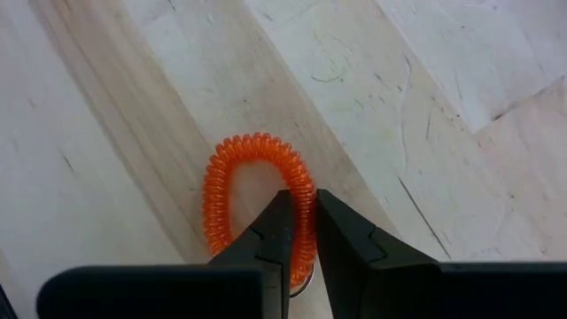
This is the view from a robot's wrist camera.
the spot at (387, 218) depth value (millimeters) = 106
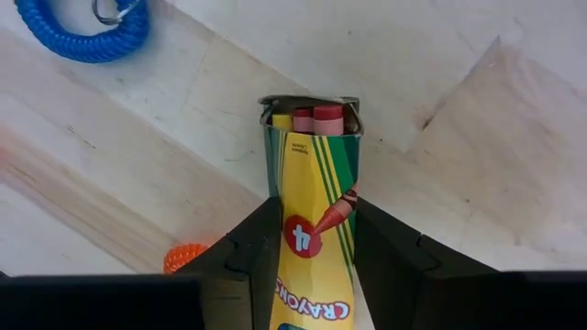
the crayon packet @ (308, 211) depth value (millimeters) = 93
